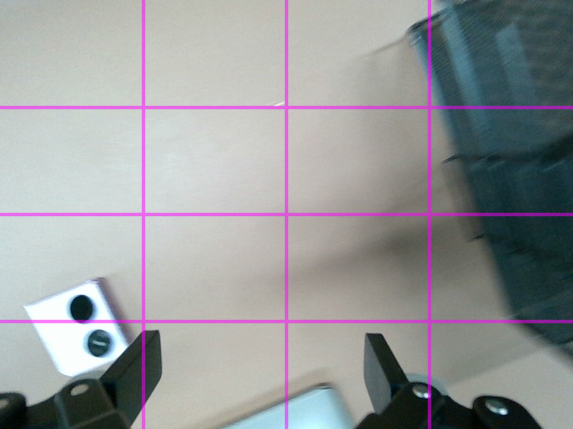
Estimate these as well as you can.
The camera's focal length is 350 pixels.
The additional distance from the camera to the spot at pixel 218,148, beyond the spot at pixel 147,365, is 21.5 cm.
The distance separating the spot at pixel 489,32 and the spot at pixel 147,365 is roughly 28.5 cm.
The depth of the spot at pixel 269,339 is 37.7 cm.
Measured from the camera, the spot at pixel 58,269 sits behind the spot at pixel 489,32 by 12.8 cm.
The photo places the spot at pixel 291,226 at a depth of 36.1 cm.
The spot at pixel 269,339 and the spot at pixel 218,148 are 21.0 cm apart.
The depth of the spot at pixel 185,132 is 34.7 cm.
